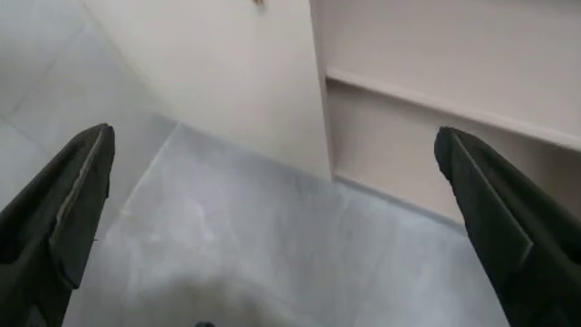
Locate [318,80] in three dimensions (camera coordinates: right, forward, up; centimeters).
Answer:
(3.2, 50.0, 9.8)

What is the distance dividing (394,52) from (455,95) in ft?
0.301

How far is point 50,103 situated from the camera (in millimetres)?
656

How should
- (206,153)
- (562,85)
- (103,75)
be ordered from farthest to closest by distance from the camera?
(206,153) → (103,75) → (562,85)

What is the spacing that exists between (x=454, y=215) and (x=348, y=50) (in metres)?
0.344

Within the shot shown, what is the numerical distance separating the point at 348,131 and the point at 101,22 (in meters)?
0.463

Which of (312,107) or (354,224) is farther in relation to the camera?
(354,224)

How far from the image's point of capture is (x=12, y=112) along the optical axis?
60.7 cm

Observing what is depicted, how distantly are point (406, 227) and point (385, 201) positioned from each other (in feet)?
0.204

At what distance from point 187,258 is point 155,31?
48.7 cm

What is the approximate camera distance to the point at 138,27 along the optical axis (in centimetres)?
58.3

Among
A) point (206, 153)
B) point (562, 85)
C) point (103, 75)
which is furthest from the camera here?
point (206, 153)

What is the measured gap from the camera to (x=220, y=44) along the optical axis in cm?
52.7

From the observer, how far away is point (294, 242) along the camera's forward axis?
0.860m

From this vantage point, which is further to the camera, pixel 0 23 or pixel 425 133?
pixel 425 133

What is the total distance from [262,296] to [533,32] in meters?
0.612

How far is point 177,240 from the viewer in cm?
89.5

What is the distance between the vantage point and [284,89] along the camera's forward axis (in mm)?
563

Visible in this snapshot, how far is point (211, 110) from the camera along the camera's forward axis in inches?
29.70

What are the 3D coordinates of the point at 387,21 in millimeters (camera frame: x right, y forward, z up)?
(125, 563, 187)

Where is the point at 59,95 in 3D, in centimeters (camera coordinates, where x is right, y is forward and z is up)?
(-38.0, 66.1, 11.2)

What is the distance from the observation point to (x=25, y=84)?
0.598m

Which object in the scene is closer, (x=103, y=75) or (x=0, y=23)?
(x=0, y=23)
